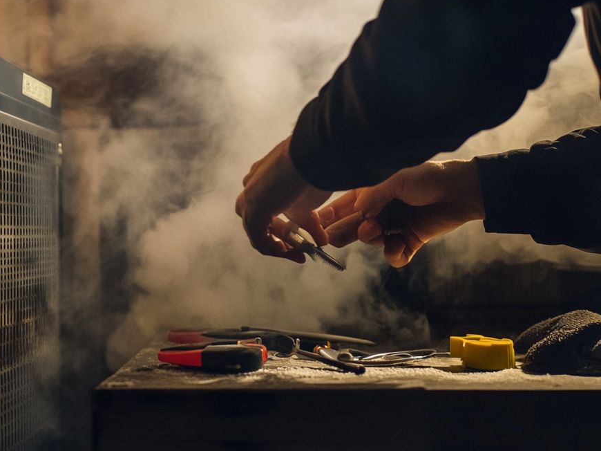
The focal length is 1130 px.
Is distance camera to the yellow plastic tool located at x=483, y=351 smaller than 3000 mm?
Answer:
yes
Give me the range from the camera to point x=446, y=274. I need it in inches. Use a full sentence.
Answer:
The estimated depth of point x=446, y=274 from the camera is 65.2 in.
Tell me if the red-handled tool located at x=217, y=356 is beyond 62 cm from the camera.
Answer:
yes
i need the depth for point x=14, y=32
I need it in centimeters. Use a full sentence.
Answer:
Point x=14, y=32 sits 170.4 cm from the camera.
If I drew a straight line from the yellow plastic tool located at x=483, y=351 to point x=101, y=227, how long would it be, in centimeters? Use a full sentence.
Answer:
The distance of the yellow plastic tool located at x=483, y=351 from point x=101, y=227 is about 64.6 cm.
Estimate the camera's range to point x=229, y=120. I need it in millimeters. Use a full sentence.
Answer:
The camera sees point x=229, y=120 at a depth of 1689 mm.
